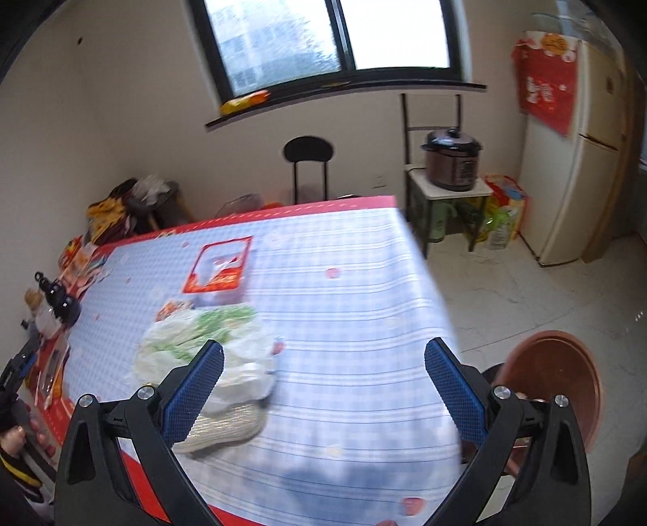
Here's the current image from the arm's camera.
1. From the camera's point of view, is the surface at x=296, y=469 more than 9.5 centimeters away? Answer in JSON.
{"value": true}
2. What's the range from the camera to the surface at x=265, y=207? Report lengths in cm. Answer in JSON.
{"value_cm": 144.8}
3. The surface at x=349, y=166 or the surface at x=409, y=109, which one's closer? Answer in JSON.
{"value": "surface at x=409, y=109"}
